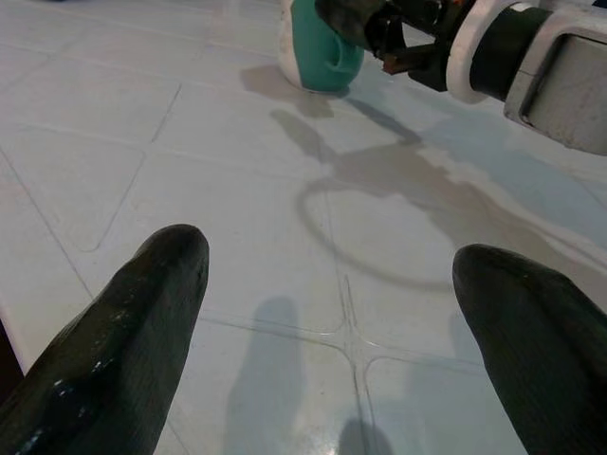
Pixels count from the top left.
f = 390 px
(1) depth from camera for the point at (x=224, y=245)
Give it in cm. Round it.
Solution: approx. 19cm
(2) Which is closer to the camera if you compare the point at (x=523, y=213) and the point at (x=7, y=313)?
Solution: the point at (x=7, y=313)
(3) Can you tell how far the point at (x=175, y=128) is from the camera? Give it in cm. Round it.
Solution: approx. 26cm
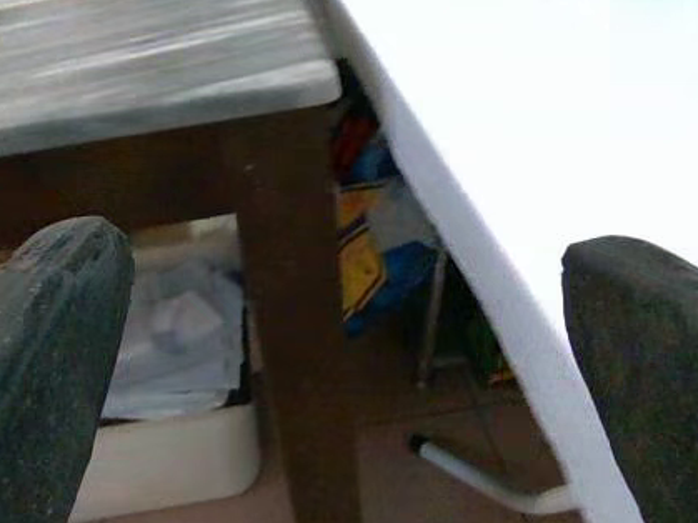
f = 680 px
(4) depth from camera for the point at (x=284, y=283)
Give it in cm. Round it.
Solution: approx. 45cm
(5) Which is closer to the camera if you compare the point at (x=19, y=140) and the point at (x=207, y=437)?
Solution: the point at (x=19, y=140)
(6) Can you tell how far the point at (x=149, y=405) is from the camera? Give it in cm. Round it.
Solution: approx. 81cm
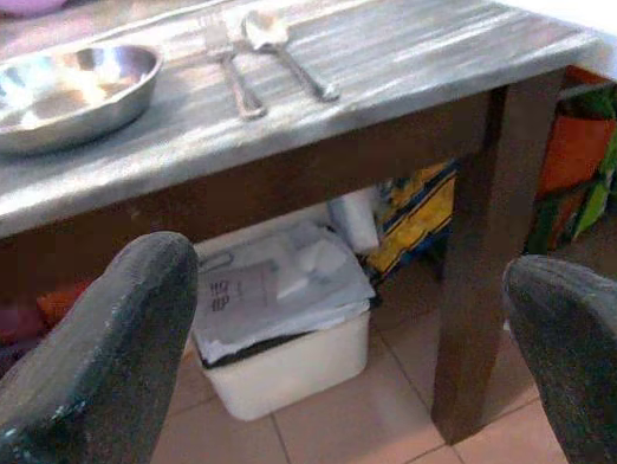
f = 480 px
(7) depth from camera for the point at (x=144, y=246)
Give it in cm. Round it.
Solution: approx. 9cm
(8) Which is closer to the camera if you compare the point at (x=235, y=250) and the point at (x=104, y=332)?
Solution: the point at (x=104, y=332)
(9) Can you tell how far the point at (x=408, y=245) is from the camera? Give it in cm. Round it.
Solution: approx. 95cm
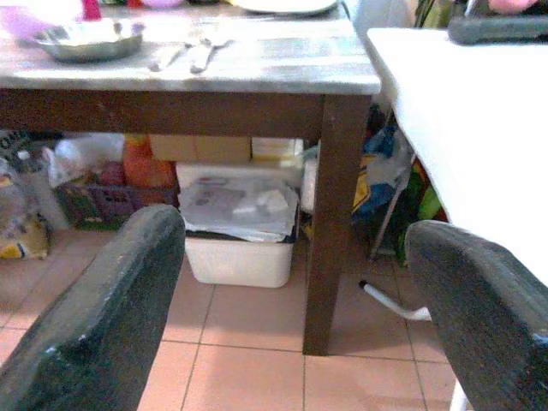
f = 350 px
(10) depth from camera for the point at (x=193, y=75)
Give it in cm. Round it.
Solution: approx. 43cm
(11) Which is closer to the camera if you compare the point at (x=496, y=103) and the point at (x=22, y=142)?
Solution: the point at (x=496, y=103)
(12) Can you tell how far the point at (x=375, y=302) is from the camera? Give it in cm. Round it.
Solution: approx. 100cm
